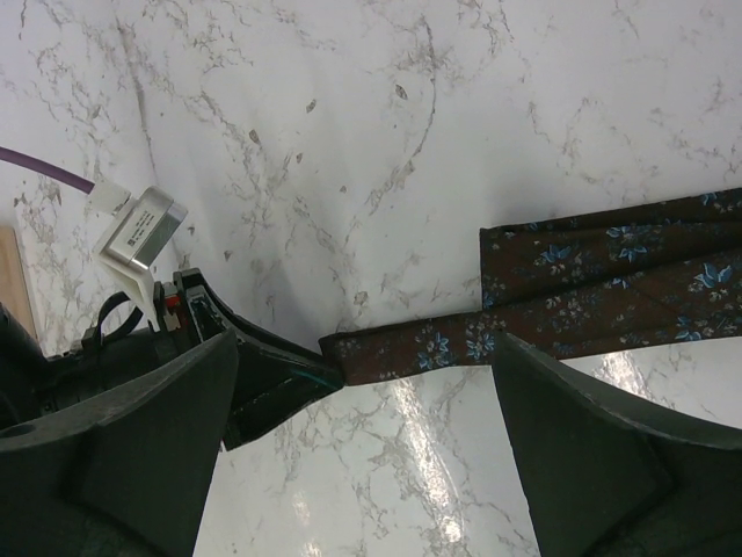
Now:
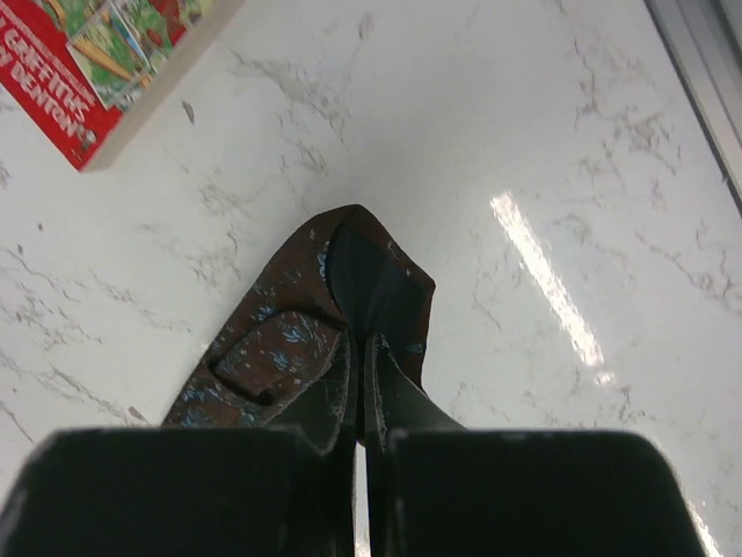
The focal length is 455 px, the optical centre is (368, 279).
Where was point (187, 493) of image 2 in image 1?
on the gripper
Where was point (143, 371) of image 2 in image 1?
[277, 92]
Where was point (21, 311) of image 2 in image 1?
[199, 37]
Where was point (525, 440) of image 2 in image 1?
on the gripper
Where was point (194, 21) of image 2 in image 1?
out of view
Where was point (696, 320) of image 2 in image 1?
out of view
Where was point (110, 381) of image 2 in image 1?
[245, 103]
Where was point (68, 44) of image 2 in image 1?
out of view
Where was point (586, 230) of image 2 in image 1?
out of view
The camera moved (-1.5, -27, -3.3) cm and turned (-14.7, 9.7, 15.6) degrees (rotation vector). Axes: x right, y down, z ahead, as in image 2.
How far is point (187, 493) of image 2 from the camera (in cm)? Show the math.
In image 1: it moves with the camera, so can't triangulate
Depth by eye ≈ 3.1 cm
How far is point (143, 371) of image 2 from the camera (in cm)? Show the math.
In image 1: (277, 92)
Lens distortion: small
Corrected for the turn = (277, 92) rotated by (14.7, -9.7, -15.6) degrees = (95, -29)
Disparity in y = -29 - 371 = -400 px
Pixels from centre = -29 - 279 = -308 px
Depth = (focal length × move down - pixels from centre × move ahead) / disparity = (455 × (-27) - (-308) × (-3.3)) / (-400) = (-12285 - 1016.4) / (-400) = -13301.4 / (-400) = 33.3 cm
